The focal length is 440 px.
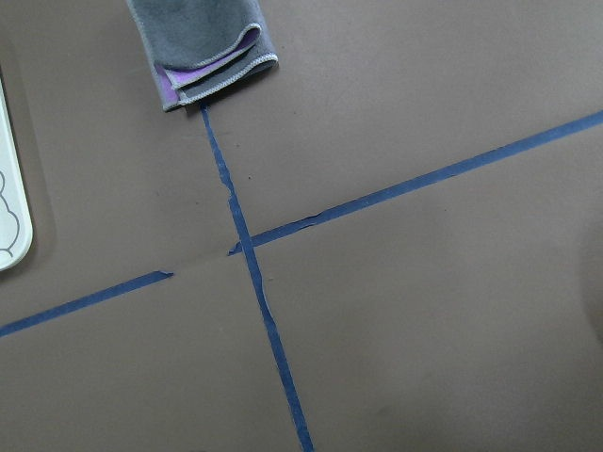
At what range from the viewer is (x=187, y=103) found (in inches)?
15.93

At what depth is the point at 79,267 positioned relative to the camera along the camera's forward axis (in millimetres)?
416

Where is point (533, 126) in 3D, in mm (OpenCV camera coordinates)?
(196, -83, 369)

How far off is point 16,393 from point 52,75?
1.036 ft

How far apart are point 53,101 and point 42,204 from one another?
0.107 meters

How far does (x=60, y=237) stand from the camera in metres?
0.423

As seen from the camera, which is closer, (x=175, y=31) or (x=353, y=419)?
(x=353, y=419)

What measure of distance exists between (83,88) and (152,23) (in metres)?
0.099

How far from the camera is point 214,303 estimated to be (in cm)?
39.1

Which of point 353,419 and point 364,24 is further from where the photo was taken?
point 364,24

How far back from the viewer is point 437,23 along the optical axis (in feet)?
1.291

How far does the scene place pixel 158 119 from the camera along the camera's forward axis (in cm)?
42.3

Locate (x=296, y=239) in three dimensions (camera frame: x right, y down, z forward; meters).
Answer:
(-0.006, 0.013, 0.388)

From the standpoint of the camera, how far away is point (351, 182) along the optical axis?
38.7 cm

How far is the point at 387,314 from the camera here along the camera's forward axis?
36.8 centimetres

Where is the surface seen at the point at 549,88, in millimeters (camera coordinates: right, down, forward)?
(211, -117, 371)

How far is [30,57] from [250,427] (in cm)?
43.1

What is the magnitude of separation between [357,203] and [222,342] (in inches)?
6.73

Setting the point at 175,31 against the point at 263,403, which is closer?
the point at 263,403

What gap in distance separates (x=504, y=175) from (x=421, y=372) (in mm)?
179

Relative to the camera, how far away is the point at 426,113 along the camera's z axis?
385 mm
